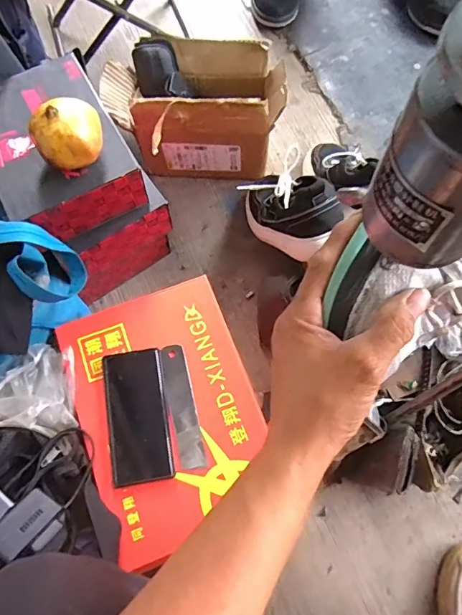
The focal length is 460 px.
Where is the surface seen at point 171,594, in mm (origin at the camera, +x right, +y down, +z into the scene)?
(-31, 151, 244)

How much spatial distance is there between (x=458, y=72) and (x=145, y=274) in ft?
2.232

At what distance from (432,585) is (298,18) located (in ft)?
3.344

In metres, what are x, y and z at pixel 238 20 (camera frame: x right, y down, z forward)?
(0.015, -0.587, 0.946)

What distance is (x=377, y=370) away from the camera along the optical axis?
27.8 cm

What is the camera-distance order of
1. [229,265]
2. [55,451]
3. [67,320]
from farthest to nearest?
[229,265] > [67,320] > [55,451]

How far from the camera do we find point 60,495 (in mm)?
567

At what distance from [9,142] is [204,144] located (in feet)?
0.960

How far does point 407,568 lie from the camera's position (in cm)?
64.8

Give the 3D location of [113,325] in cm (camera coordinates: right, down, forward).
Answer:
(-16.0, 2.4, 63.1)

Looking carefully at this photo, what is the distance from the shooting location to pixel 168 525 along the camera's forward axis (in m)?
0.554

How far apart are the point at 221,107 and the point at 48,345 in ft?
1.350

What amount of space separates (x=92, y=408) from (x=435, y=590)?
0.528 metres

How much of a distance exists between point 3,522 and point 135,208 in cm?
41.3

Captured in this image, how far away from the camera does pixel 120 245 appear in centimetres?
66.4

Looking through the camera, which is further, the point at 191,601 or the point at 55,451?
the point at 55,451

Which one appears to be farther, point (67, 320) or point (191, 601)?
point (67, 320)

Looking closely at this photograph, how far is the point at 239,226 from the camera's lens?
82.5 centimetres

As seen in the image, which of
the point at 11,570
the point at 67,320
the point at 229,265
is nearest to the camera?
the point at 11,570

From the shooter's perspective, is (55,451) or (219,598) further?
(55,451)

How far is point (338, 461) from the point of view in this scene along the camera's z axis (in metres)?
0.672

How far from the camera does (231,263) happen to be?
0.806 m

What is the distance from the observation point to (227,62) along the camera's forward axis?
713 mm
